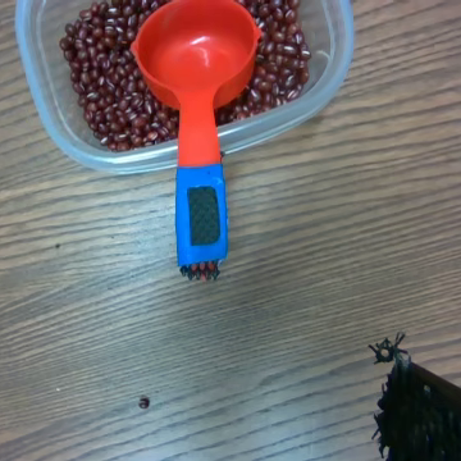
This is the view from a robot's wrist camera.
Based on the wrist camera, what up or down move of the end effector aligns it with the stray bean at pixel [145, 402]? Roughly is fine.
0.16 m down
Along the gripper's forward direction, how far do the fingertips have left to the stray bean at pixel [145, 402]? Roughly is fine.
~0.14 m
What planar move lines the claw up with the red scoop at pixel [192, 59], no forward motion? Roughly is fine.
0.00 m to the right; 0.06 m up
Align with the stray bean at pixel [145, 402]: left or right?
Left
